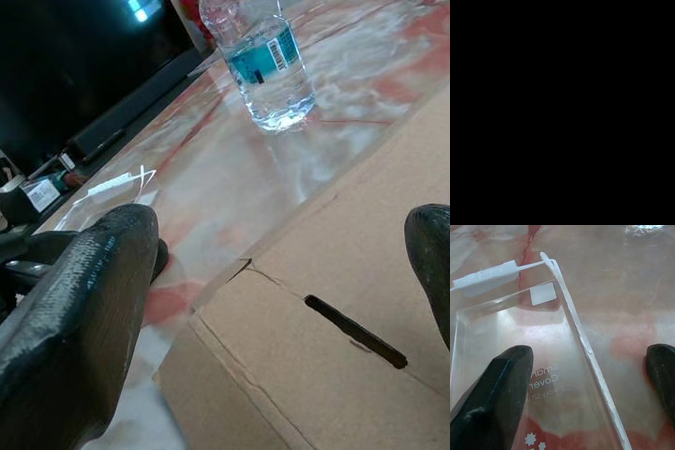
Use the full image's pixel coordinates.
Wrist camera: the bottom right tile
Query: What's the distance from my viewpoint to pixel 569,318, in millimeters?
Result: About 127 mm.
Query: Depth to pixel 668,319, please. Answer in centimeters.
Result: About 11 cm.
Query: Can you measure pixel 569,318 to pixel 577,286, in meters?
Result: About 0.03 m.
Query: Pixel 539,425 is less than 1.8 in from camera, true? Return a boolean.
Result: False
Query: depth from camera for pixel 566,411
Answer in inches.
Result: About 4 in.
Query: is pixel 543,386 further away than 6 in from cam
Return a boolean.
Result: False
